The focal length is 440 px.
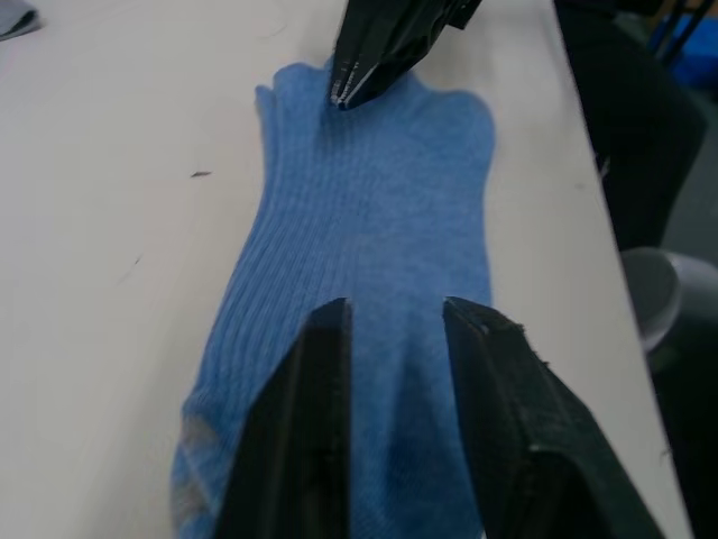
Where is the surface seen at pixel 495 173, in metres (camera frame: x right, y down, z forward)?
(0.060, -0.040, 0.188)

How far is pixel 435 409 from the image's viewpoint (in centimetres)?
11.7

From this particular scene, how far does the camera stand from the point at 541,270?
158 millimetres

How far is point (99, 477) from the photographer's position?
106mm

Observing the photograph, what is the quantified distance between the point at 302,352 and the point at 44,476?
8.1 cm

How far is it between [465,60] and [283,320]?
19.5 centimetres

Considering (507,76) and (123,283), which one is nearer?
(123,283)

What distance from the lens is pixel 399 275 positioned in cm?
14.4

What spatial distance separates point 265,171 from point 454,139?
83mm

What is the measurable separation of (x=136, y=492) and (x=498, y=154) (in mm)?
180

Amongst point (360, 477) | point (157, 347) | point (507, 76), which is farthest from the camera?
point (507, 76)

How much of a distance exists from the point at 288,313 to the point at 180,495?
53 millimetres

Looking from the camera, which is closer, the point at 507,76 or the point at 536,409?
the point at 536,409

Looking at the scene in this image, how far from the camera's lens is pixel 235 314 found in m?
0.128

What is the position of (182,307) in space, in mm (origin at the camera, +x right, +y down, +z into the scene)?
(-53, 12, 135)

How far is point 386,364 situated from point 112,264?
0.095 metres

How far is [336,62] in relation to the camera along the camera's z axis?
155 mm

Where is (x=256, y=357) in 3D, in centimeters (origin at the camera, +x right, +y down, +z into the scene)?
(-2.6, 2.4, 12.0)

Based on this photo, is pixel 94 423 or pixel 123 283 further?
pixel 123 283

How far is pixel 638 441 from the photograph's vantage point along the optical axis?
124 millimetres

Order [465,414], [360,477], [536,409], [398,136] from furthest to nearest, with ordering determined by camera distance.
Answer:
[398,136] → [360,477] → [465,414] → [536,409]

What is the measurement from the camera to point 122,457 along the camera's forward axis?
0.108m

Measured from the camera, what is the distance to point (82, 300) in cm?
13.6
